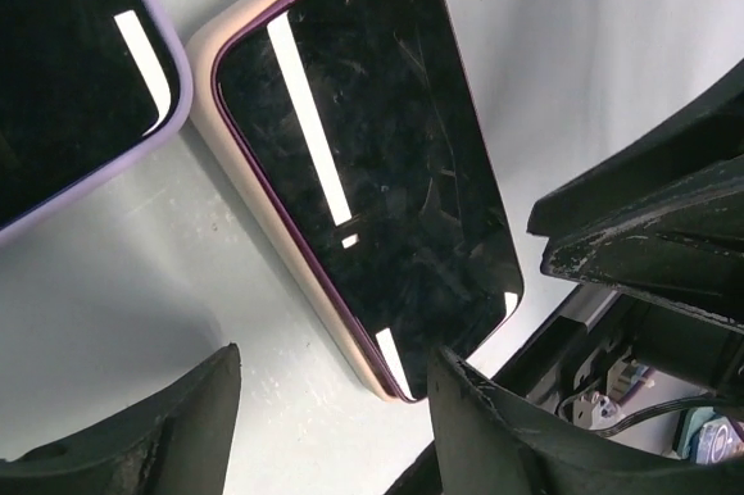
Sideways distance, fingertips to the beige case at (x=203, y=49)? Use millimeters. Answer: It's 28 mm left.
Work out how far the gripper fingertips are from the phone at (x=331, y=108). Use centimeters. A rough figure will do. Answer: 7 cm, roughly.
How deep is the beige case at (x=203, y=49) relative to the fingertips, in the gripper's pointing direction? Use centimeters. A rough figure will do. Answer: About 3 cm, forward only.
